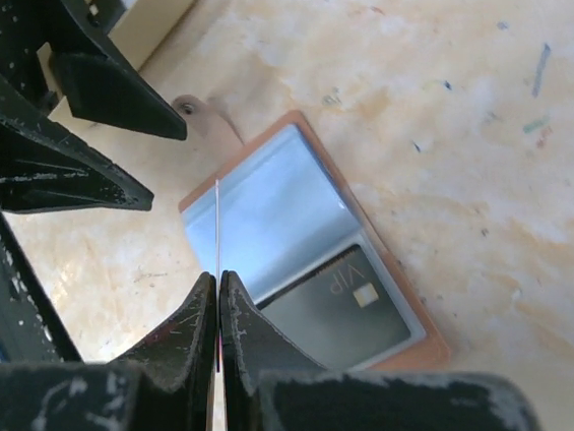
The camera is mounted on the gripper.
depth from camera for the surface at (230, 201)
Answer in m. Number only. 0.27
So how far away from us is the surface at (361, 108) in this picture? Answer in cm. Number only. 25
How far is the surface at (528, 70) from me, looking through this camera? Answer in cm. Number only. 22
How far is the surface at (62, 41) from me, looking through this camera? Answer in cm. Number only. 23
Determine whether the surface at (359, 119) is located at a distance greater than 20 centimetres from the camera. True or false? True.
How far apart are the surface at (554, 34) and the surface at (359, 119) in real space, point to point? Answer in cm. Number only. 9
